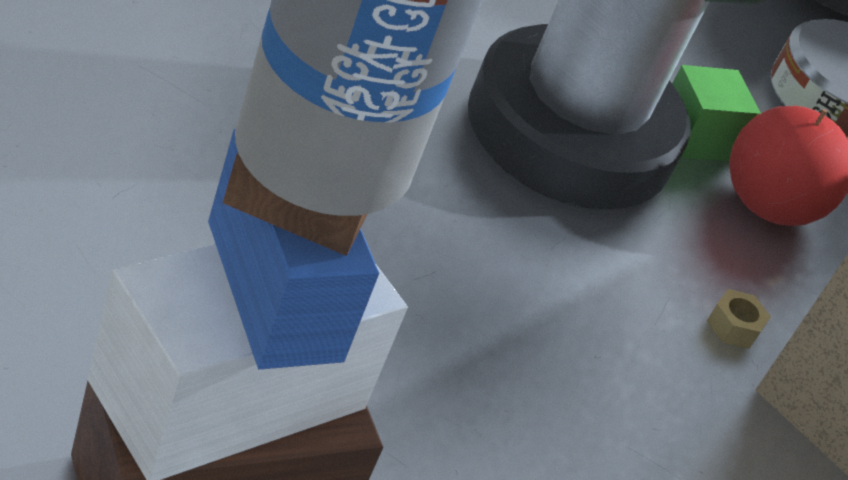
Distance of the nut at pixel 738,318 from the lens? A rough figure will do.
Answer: About 81 centimeters.
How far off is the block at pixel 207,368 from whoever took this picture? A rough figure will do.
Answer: About 53 centimeters.
